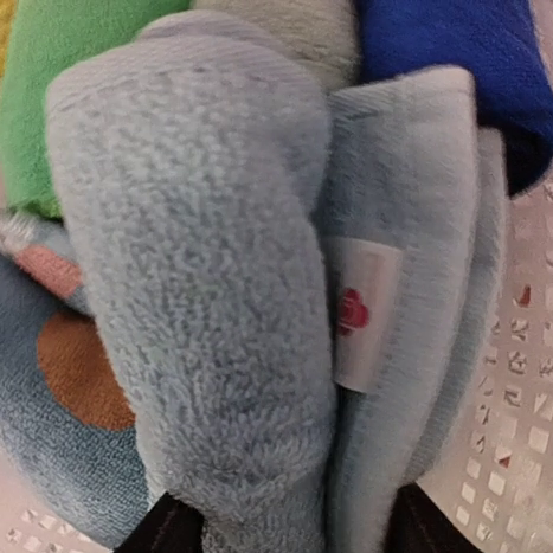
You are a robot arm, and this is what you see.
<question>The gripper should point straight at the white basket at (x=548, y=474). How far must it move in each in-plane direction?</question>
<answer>right by 2.9 in and down by 0.0 in</answer>
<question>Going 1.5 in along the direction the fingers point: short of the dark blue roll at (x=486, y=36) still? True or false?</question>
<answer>false</answer>
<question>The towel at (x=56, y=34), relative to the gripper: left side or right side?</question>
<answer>left</answer>
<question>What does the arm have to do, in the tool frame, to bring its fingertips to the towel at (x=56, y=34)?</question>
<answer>left by 2.5 in, up by 4.4 in and forward by 1.7 in</answer>
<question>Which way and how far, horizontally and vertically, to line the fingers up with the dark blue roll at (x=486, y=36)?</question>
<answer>right by 1.7 in and up by 4.2 in</answer>
